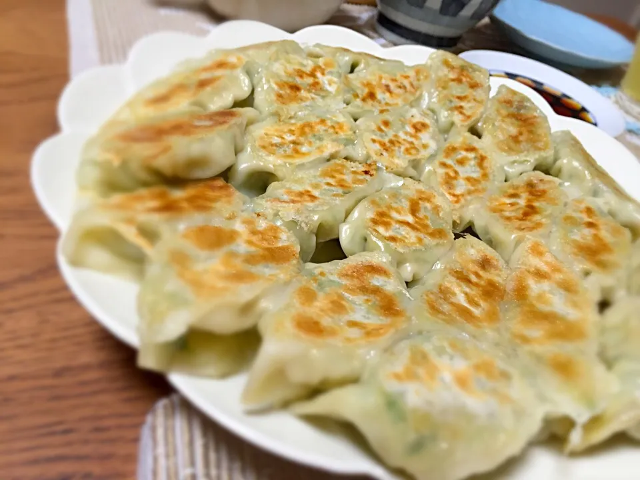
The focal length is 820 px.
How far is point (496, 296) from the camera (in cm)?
34.7
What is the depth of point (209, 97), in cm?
38.4
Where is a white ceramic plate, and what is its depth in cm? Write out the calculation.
Location: (556, 82)
Opposite edges: (465, 51), (624, 119)
Span in pixels = √((624 - 465)² + (119 - 51)²) = 173 px
Actual span ≈ 11.5 cm
Depth = focal length × actual span / span in pixels = 820 × 11.5 / 173 = 54.5 cm
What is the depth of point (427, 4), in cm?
53.9
